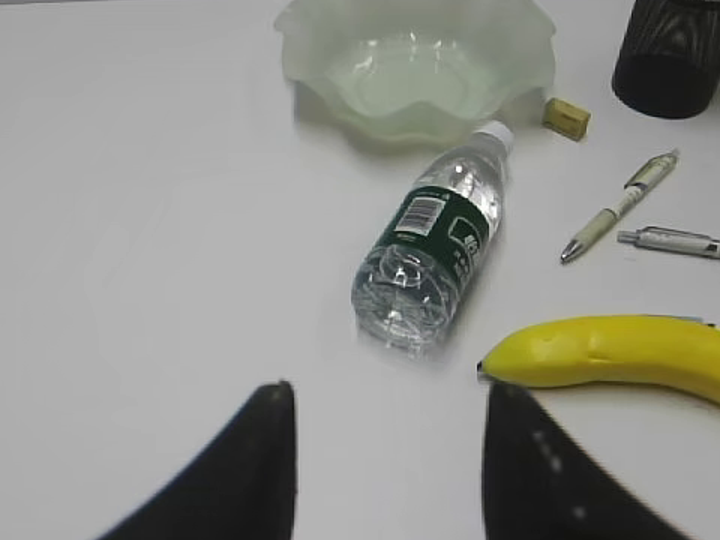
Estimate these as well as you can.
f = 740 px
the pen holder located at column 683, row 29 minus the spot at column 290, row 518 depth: 40 centimetres
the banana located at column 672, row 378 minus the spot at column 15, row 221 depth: -10 centimetres
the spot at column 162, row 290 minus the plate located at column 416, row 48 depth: -17 centimetres
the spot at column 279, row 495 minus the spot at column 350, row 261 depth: -37 centimetres
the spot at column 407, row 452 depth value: 39 centimetres
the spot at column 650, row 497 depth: 37 centimetres
